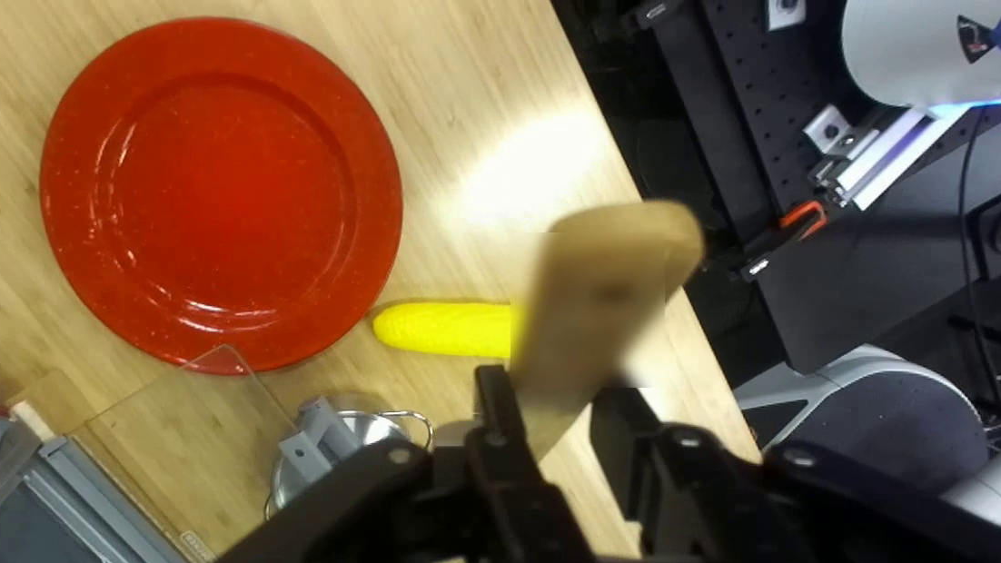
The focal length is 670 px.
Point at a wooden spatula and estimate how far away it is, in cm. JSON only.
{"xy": [620, 255], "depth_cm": 12.2}
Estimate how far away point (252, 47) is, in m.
0.47
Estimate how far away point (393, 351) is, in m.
0.57
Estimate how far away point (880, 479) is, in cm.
11.4
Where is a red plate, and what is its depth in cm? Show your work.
Location: (221, 178)
Edge pixels: (40, 177), (401, 207)
Apparent size = √((401 − 40)² + (207 − 177)²) = 362 px
True size ≈ 25.6 cm
Distance = focal length × true size ÷ apparent size = 670 × 25.6 ÷ 362 = 47.4 cm
